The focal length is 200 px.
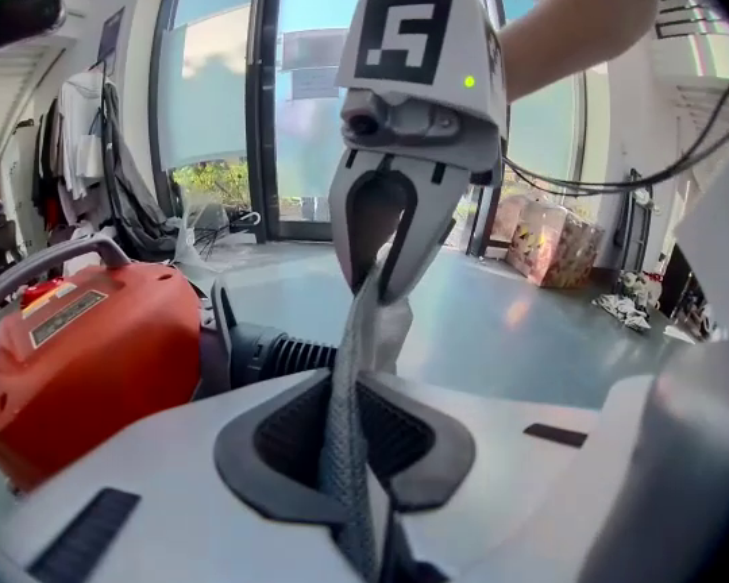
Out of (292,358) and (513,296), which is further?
(513,296)

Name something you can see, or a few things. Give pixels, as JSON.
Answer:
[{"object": "grey dust bag", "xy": [373, 324]}]

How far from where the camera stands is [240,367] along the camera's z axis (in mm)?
112

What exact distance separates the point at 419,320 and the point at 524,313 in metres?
0.56

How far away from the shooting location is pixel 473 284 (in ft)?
3.47

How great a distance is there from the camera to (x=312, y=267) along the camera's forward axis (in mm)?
1022

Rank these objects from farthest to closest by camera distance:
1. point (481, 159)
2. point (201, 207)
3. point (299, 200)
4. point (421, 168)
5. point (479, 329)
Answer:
point (299, 200), point (201, 207), point (479, 329), point (421, 168), point (481, 159)

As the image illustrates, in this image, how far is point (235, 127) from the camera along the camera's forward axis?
0.89 metres

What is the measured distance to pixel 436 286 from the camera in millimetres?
1002

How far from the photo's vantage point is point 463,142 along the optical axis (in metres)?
0.09

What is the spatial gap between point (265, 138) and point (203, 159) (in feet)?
1.59

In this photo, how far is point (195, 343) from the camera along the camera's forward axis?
10.4 cm

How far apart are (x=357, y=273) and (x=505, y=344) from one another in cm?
79.7

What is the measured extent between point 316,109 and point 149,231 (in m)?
1.27

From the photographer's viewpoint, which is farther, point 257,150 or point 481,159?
point 257,150

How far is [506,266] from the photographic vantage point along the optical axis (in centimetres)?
130.5

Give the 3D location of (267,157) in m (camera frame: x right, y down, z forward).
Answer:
(-0.591, -0.849, 1.037)

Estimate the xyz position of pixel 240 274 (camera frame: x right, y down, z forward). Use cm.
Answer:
(-61.2, -7.9, 90.0)
